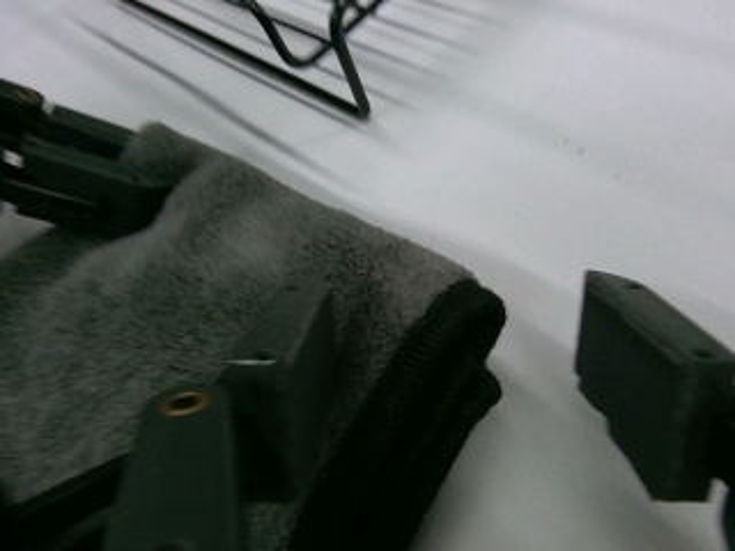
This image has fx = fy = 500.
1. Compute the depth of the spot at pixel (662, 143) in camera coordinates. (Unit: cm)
14.7
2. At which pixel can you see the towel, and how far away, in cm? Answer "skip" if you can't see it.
(214, 299), 11.8 cm
